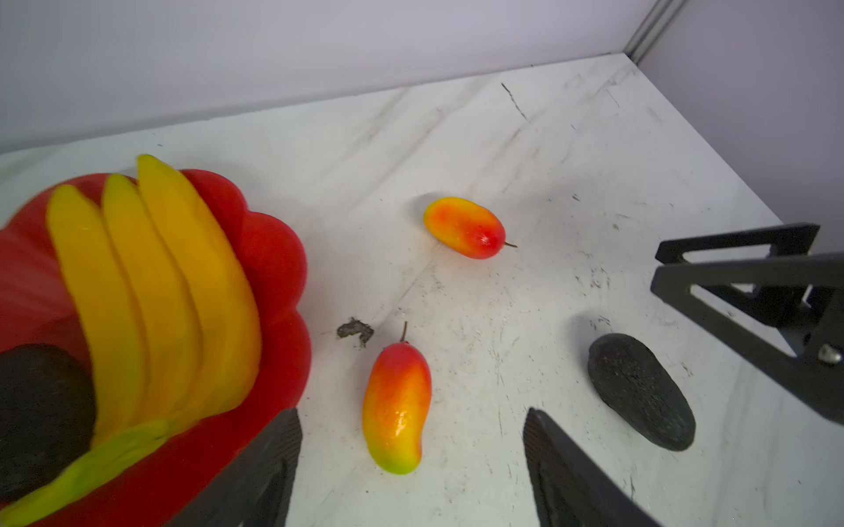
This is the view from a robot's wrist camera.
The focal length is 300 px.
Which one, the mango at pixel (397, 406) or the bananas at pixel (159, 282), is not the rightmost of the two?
the bananas
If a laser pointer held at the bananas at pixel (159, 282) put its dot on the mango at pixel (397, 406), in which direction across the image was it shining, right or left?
right
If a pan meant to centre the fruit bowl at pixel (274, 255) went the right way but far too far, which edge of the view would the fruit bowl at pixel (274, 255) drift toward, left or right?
right
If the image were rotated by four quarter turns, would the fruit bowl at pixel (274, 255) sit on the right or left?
left
